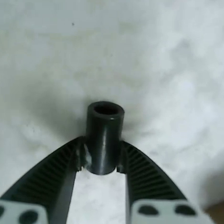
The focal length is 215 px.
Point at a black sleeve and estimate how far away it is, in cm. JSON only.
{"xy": [104, 128], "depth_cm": 9.7}
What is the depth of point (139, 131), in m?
0.109
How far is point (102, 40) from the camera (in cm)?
9.2
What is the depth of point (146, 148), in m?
0.113
